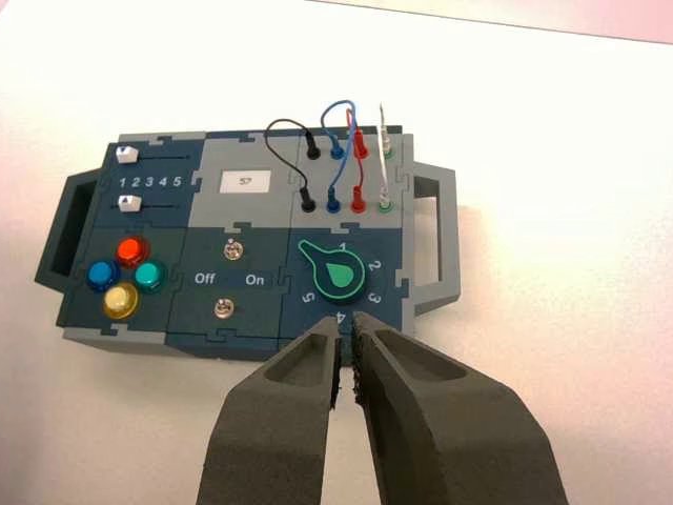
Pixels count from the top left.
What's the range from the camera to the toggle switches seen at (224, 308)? 380 mm
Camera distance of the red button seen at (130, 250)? 403 mm
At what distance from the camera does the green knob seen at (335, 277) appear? 359 mm
